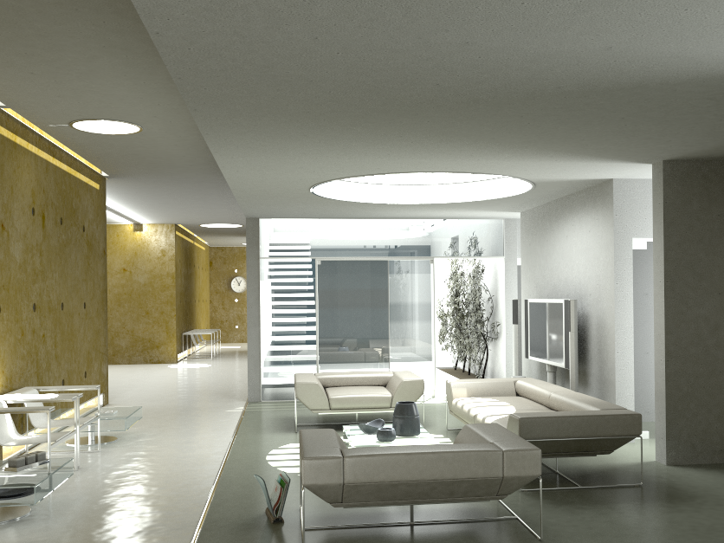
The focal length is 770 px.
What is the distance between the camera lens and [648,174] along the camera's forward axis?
754 centimetres

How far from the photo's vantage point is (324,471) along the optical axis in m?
4.54

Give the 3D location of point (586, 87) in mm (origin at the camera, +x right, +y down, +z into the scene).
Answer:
(1277, -1047, 4358)

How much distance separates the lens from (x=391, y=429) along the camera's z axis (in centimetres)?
701

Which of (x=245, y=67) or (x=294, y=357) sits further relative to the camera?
(x=294, y=357)

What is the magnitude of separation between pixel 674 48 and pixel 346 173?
405 centimetres

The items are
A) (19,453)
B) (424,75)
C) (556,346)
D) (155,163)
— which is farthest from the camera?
(155,163)

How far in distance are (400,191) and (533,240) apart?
2.02 meters

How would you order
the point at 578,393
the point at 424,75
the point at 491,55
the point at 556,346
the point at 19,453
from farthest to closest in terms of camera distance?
the point at 556,346 → the point at 19,453 → the point at 578,393 → the point at 424,75 → the point at 491,55

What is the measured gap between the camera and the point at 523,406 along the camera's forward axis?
746 cm

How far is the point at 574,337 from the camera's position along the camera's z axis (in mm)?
8022

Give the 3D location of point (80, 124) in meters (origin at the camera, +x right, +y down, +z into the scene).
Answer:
(-2.92, -1.53, 8.15)

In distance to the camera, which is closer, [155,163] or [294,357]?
[155,163]

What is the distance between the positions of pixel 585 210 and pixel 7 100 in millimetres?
5897

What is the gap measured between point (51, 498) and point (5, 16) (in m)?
3.49

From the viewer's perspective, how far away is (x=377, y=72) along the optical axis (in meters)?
4.06

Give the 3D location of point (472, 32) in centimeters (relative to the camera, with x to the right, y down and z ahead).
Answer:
(49, -107, 346)

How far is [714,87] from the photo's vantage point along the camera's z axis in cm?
438

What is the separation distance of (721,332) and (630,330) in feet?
3.65

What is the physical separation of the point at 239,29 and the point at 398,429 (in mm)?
4619

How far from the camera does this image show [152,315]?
18.2 meters

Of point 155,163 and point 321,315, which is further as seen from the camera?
point 321,315

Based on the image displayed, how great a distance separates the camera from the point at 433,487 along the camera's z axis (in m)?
4.65
